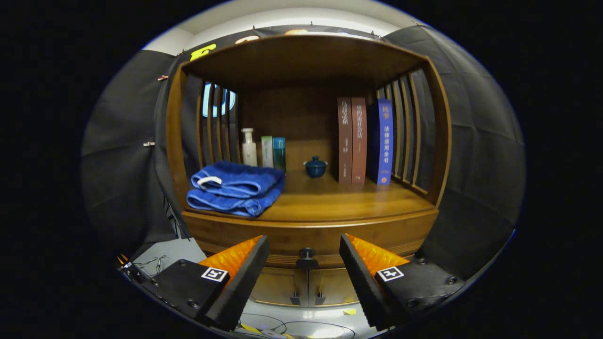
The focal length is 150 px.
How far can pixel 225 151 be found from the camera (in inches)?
17.44

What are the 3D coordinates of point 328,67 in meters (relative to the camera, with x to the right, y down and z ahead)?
(0.063, -0.328, 0.305)

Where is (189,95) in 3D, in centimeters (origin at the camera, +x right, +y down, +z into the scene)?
(-85.2, -67.9, 73.4)

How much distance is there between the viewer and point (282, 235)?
23.3 cm

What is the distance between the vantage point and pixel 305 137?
0.54m

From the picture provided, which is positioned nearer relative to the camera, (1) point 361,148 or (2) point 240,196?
(2) point 240,196

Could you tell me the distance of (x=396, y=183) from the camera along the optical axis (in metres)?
0.38

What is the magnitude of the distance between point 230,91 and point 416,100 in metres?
0.61

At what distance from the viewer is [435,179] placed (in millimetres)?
227

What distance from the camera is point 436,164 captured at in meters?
0.22

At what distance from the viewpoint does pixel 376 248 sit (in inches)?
4.05

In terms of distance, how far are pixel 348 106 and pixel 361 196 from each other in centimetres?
26.0

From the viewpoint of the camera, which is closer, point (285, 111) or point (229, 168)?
point (229, 168)

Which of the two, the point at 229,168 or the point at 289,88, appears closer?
the point at 229,168

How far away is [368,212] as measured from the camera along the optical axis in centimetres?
24.7

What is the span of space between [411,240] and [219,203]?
38.4 centimetres

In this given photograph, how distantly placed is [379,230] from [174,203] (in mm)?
1414

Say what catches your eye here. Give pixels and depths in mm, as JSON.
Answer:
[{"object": "countertop", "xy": [330, 200], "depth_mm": 310}, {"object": "dark round knob", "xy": [305, 254], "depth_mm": 227}, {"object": "folded blue towel", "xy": [235, 187], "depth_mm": 266}, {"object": "small blue lidded cup", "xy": [315, 167], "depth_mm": 444}]
